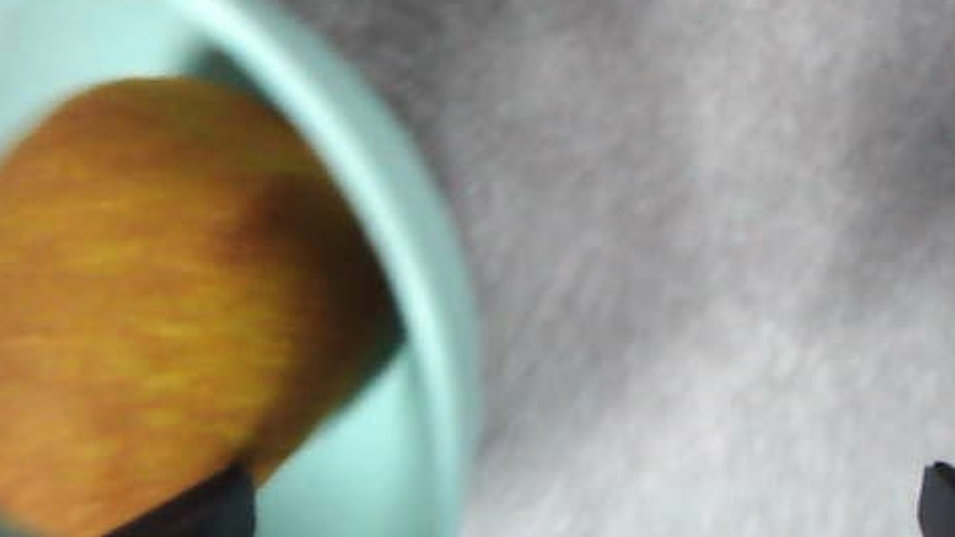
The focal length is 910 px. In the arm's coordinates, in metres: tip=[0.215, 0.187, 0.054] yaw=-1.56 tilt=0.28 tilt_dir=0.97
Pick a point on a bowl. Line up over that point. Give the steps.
Bowl: pixel (441, 382)
Going straight down, the gripper lands at: (631, 417)
Offset right in the picture ≈ -0.011 m
Offset up in the picture ≈ 0.024 m
Picture right, in the arm's axes = (cos(yaw), sin(yaw)) = (cos(-1.56), sin(-1.56)) = (0.011, -1.000)
Picture up, in the arm's axes = (-sin(yaw), cos(yaw)) = (1.000, 0.011)
Move = offset right * picture right + offset up * picture up = -0.011 * (0.011, -1.000) + 0.024 * (1.000, 0.011) = (0.024, 0.011) m
Target = tip + move = (0.215, 0.187) + (0.024, 0.011) = (0.239, 0.198) m
Length of the move = sqrt(0.024^2 + 0.011^2) = 0.026 m
Lined up before moving (within 0.02 m)? 0.026 >= 0.02, so no
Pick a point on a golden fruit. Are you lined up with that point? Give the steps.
Golden fruit: pixel (136, 299)
Going straight down, the gripper lands at: (631, 417)
Offset right in the picture ≈ -0.051 m
Offset up in the picture ≈ 0.029 m
Picture right, in the arm's axes = (cos(yaw), sin(yaw)) = (cos(-1.56), sin(-1.56)) = (0.011, -1.000)
Picture up, in the arm's axes = (-sin(yaw), cos(yaw)) = (1.000, 0.011)
Move = offset right * picture right + offset up * picture up = -0.051 * (0.011, -1.000) + 0.029 * (1.000, 0.011) = (0.028, 0.051) m
Target = tip + move = (0.215, 0.187) + (0.028, 0.051) = (0.243, 0.238) m
Length of the move = sqrt(0.028^2 + 0.051^2) = 0.058 m
Lined up (within 0.02 m)? 0.058 >= 0.02, so no
